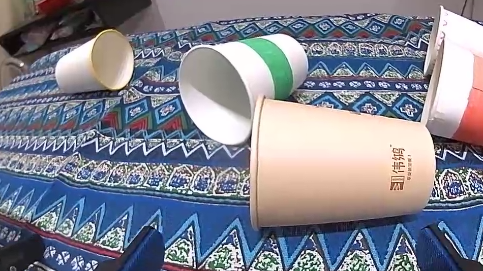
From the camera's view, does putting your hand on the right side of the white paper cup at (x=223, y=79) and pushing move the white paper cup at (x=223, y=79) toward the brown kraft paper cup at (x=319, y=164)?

no

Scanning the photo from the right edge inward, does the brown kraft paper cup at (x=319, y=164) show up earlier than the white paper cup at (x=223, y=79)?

yes

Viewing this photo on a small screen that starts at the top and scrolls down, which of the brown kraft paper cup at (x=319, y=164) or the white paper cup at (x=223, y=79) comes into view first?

the white paper cup

